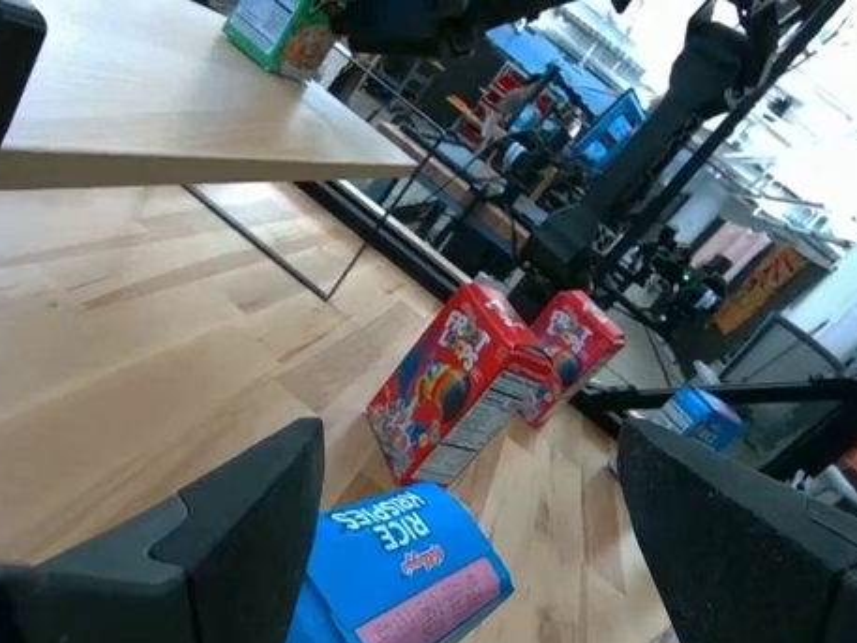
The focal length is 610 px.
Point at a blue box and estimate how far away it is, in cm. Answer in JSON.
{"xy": [696, 415], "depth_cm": 60.0}
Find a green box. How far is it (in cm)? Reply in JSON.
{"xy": [280, 30], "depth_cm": 39.7}
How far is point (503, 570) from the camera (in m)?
0.167
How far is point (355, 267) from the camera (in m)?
0.667
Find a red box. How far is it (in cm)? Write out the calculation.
Position in the image: (471, 372)
Edge pixels: (388, 456), (518, 318)
Size in the image = √((518 − 388)² + (456 − 318)²) = 190 px
Physical size ≈ 12.6 cm
Depth = focal length × physical size ÷ size in the image = 610 × 12.6 ÷ 190 = 40.5 cm
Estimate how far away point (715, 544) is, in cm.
7.7
